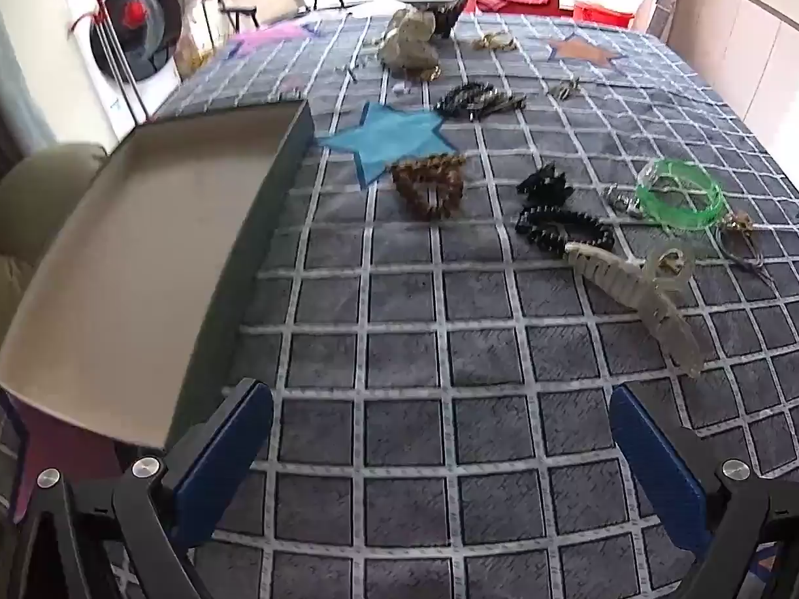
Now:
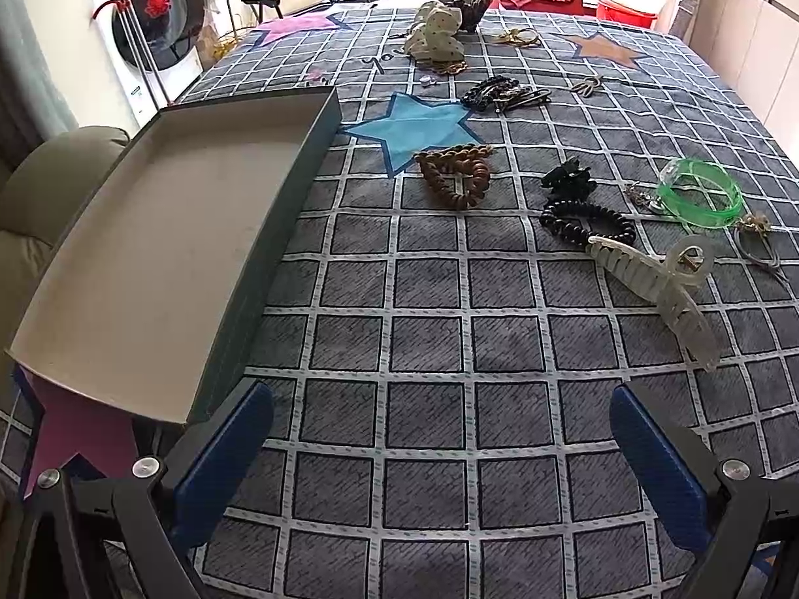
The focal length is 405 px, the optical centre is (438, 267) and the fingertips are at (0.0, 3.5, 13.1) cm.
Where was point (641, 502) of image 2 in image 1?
[627, 512]
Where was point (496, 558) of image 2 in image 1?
[481, 574]
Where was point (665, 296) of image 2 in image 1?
[646, 301]
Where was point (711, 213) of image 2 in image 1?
[691, 214]
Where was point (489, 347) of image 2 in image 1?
[466, 361]
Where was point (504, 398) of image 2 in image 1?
[482, 413]
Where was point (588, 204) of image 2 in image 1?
[564, 210]
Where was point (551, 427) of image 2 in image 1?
[531, 440]
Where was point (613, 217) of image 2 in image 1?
[590, 222]
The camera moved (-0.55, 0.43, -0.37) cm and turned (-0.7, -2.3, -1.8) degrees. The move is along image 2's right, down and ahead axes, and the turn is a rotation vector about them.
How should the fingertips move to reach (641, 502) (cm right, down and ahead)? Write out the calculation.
Match in image 1: (627, 512)
Lens distortion: too large to triangulate
Depth ≈ 15.3 cm
Right of the camera ≈ 9.8 cm
Down from the camera ≈ 11.4 cm
From the fingertips = (right, down, depth) - fingertips = (9.8, 11.4, 15.3) - (0.0, 3.5, 13.1) = (9.8, 7.9, 2.2) cm
Between the fingers? no
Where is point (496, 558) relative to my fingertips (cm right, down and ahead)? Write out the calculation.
Match in image 1: (481, 574)
Lens distortion: too large to triangulate
Depth ≈ 14.2 cm
Right of the camera ≈ 2.5 cm
Down from the camera ≈ 12.8 cm
From the fingertips = (right, down, depth) - fingertips = (2.5, 12.8, 14.2) - (0.0, 3.5, 13.1) = (2.5, 9.3, 1.1) cm
Between the fingers? no
